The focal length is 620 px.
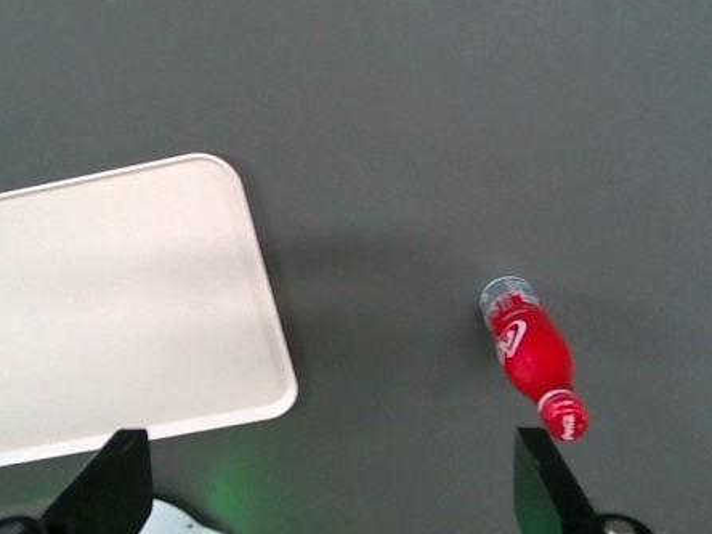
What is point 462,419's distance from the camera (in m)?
0.62

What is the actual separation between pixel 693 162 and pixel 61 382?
2.020 feet

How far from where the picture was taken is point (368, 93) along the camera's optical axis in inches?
19.80

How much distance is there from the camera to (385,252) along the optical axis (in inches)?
21.92

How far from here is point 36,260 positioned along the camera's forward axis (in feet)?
1.82

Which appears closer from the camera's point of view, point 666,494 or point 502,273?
point 502,273

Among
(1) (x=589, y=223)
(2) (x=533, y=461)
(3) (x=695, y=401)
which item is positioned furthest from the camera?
(3) (x=695, y=401)

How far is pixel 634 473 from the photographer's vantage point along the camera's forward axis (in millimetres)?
653

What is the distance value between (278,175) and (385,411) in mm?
257

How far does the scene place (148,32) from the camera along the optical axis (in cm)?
48.2

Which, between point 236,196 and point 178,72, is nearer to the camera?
point 178,72

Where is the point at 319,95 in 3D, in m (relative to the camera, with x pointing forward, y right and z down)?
(0.503, -0.030, -0.142)

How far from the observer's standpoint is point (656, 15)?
0.48m

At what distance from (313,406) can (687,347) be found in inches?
14.48

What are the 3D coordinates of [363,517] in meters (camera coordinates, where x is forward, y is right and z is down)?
(0.668, 0.008, 0.263)

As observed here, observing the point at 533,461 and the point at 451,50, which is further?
the point at 451,50

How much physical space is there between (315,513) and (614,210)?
430 millimetres

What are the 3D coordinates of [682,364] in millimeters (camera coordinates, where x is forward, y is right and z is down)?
(605, 320, 96)

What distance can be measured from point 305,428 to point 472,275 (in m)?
0.23

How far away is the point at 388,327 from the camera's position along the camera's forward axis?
1.920ft

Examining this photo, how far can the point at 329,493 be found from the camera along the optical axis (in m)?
0.66

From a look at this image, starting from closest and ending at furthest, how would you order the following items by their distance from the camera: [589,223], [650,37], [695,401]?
[650,37] → [589,223] → [695,401]

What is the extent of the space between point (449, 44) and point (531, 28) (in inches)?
2.64
